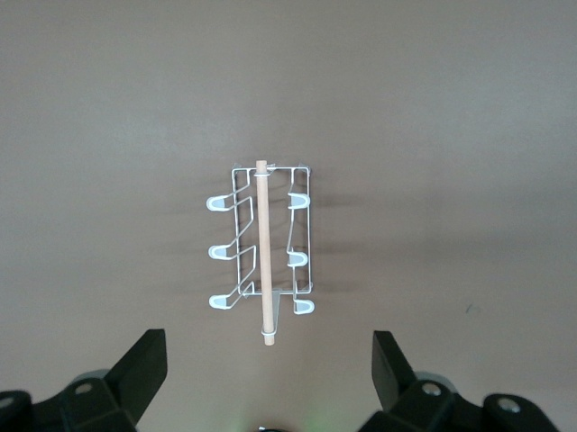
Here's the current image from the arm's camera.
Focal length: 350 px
* **wrist frame vert delta from the tool axis to the wooden dowel @ 261,164:** up by 11 centimetres
* **L/R of the wooden dowel @ 261,164 w.r.t. gripper:** left
* **jaw tips to the wooden dowel @ 261,164 forward along the approach axis:** 28 centimetres
